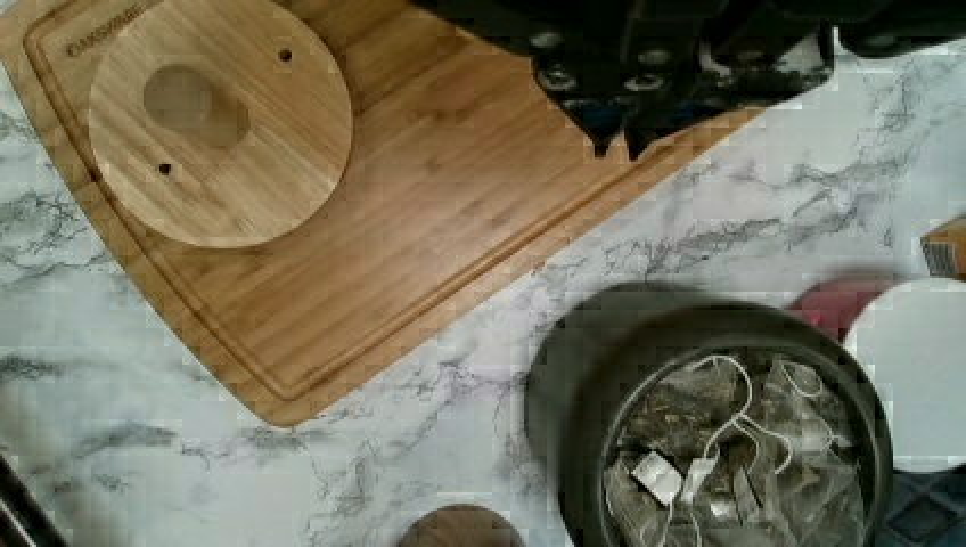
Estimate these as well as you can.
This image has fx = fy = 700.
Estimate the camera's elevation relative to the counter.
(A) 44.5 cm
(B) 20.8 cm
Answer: A
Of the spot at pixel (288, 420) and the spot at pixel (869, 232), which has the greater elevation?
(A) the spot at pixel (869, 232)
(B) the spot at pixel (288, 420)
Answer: B
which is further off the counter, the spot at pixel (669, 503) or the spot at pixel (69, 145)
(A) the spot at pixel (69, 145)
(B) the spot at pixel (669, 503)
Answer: B
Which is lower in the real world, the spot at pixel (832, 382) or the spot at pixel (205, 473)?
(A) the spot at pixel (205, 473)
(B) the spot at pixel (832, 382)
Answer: A
